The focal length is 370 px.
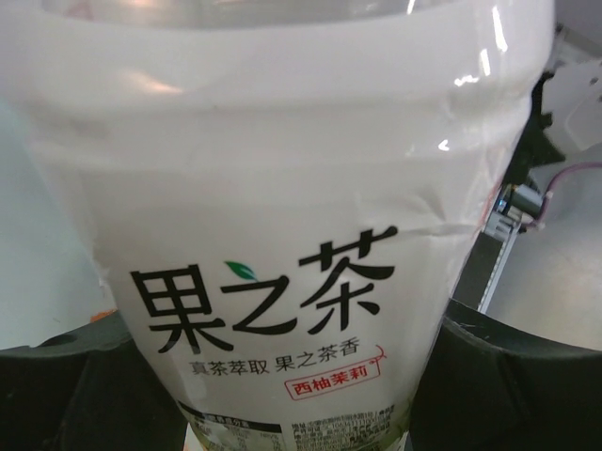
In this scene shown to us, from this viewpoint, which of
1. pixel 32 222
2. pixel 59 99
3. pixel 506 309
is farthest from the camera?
pixel 506 309

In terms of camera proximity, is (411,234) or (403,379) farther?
(403,379)

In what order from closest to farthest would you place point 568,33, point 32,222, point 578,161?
1. point 32,222
2. point 578,161
3. point 568,33

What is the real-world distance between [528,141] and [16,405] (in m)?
0.38

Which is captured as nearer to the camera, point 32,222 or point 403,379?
point 403,379

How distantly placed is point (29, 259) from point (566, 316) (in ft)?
2.00

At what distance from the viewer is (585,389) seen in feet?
0.15

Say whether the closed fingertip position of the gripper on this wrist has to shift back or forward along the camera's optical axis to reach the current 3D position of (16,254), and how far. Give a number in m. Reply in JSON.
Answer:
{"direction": "forward", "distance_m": 0.233}

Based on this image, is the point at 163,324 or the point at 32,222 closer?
the point at 163,324

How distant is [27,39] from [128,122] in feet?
0.05

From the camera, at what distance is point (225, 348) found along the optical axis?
0.207 feet

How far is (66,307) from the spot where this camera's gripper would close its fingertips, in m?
0.34

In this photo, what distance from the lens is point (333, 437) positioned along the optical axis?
0.08 meters

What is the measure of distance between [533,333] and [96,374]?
18.98 inches

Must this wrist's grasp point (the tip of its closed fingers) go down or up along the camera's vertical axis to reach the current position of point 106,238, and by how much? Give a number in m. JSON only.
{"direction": "up", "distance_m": 0.016}

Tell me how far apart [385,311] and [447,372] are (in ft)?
0.11

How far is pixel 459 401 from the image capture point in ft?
0.26

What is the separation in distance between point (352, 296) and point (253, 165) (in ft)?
0.09

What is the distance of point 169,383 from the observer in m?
0.07

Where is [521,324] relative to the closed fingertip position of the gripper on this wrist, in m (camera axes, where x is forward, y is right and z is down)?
(0.276, 0.256, 0.095)

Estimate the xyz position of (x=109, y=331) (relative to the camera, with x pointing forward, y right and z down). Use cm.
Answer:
(8.1, -4.3, 2.3)

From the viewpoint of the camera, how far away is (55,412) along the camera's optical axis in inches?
2.27

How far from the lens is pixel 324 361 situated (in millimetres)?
67

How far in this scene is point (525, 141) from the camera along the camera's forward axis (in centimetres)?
33.1

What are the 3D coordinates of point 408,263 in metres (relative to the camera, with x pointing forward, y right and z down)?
(0.060, 0.017, 0.006)

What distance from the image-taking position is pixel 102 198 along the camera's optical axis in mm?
49

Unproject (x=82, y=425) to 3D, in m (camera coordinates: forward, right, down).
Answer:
(0.064, -0.039, 0.034)
